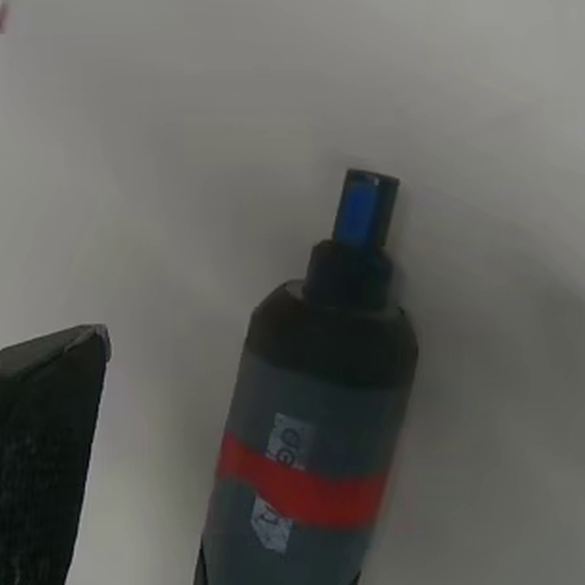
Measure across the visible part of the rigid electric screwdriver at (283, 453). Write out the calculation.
Actual span ≈ 3.2 cm
Endpoints: (221, 439), (385, 478)
Span in pixels = √((385 − 221)² + (478 − 439)²) = 169 px
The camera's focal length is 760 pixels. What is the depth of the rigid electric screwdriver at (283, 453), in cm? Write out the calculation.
Depth = focal length × actual span ÷ span in pixels = 760 × 3.2 ÷ 169 = 14.4 cm
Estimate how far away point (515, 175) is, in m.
0.143
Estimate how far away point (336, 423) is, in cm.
13.3
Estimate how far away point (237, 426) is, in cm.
14.3
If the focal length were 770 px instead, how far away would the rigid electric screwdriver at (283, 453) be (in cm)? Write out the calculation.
Depth = focal length × actual span ÷ span in pixels = 770 × 3.2 ÷ 169 = 14.6 cm
